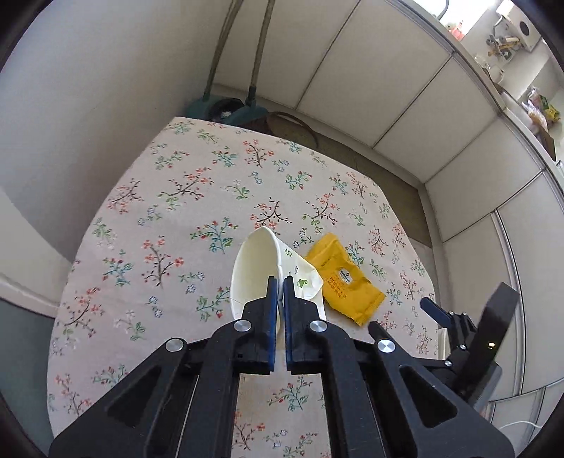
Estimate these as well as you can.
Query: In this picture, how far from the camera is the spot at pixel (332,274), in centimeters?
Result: 28.3 cm
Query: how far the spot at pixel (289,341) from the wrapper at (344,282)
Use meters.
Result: 0.228 m
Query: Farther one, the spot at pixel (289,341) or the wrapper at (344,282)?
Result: the wrapper at (344,282)
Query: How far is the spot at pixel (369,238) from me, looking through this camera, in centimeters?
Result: 35.5 cm
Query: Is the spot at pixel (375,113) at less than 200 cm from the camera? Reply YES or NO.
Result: YES
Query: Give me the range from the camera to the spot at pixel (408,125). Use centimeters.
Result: 77.0 cm
